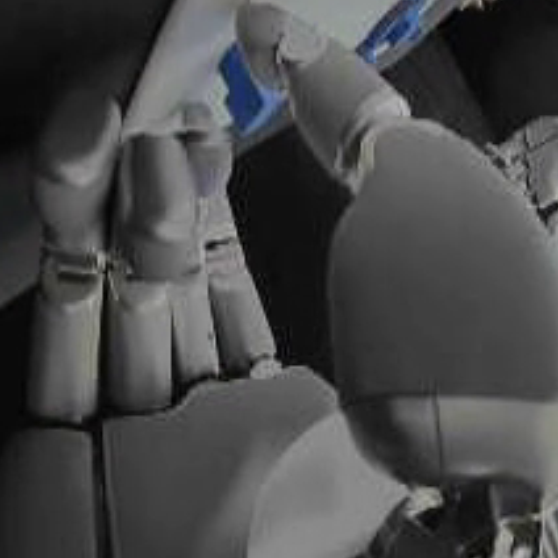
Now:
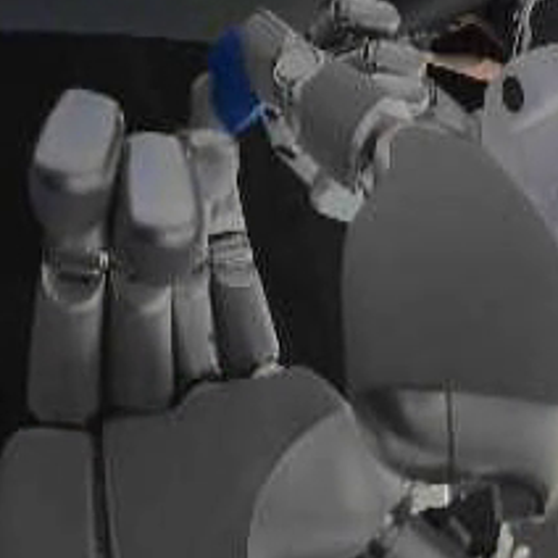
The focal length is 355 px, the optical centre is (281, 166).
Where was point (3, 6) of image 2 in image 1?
[270, 131]
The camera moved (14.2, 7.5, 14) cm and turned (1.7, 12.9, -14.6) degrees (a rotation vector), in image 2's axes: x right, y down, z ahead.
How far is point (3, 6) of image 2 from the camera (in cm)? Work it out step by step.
Match in image 1: (270, 131)
Lens distortion: too large to triangulate
Depth ≈ 23.0 cm
